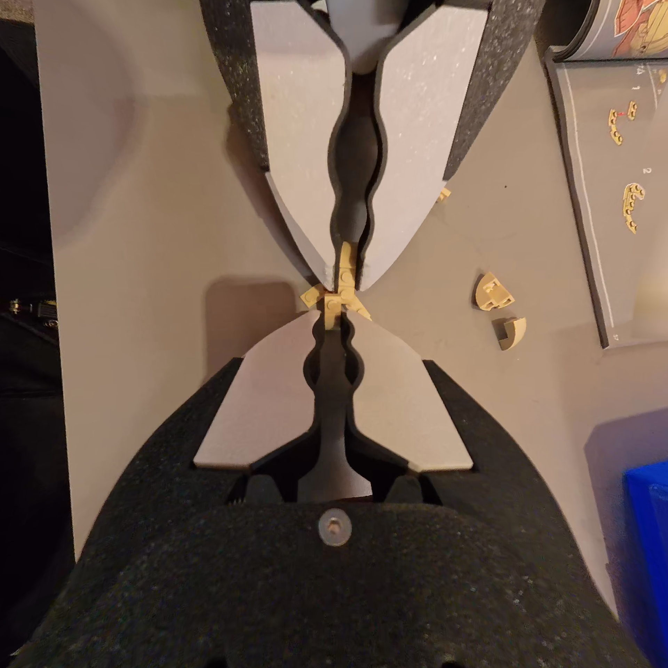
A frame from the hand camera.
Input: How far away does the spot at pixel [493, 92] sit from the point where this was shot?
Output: 3.3 inches.
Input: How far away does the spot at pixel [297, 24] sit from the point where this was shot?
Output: 3.1 inches.
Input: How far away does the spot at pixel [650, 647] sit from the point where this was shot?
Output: 6.2 inches.
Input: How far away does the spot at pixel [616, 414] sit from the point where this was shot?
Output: 6.6 inches.
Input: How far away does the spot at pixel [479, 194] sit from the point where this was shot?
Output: 6.8 inches.
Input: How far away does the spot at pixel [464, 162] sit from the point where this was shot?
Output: 6.8 inches.
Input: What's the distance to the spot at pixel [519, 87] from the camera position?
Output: 7.1 inches.
